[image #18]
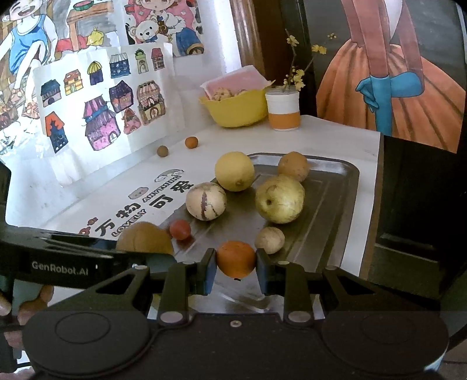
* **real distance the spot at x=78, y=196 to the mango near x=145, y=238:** 33.9cm
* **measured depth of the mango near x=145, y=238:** 16.8cm
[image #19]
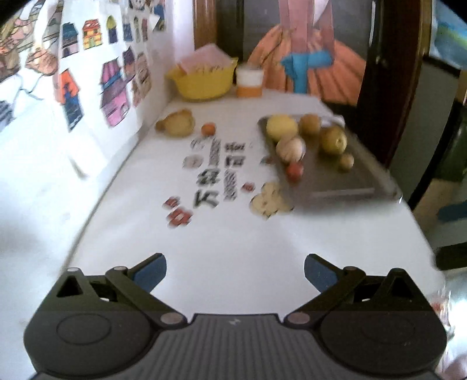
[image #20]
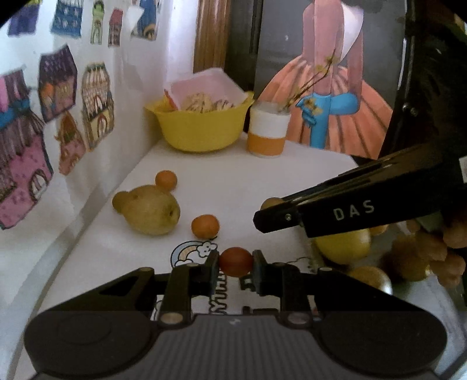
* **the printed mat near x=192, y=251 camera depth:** 21.3cm
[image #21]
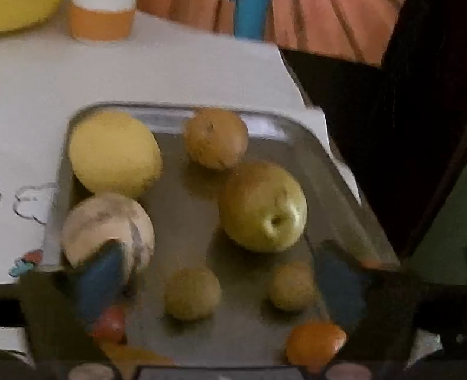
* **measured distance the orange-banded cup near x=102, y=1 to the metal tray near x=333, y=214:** 33.9cm
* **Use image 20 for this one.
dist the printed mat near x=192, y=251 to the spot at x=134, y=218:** 6.8cm
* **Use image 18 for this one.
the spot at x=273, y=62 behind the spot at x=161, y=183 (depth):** 22.6cm
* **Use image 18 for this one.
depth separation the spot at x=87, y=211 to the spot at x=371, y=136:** 8.4cm
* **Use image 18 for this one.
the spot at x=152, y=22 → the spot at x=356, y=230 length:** 61.7cm
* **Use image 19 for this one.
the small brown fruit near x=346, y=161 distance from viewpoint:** 33.0cm
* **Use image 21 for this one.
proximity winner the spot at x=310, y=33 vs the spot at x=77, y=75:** the spot at x=77, y=75
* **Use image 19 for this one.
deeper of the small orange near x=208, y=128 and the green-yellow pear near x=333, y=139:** the small orange
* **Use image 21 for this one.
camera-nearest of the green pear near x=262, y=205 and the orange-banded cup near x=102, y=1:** the green pear
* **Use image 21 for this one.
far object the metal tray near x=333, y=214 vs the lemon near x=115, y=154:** the metal tray
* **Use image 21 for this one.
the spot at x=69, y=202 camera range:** 25.1cm
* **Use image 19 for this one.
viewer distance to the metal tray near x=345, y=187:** 31.2cm
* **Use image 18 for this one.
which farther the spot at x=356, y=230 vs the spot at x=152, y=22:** the spot at x=152, y=22
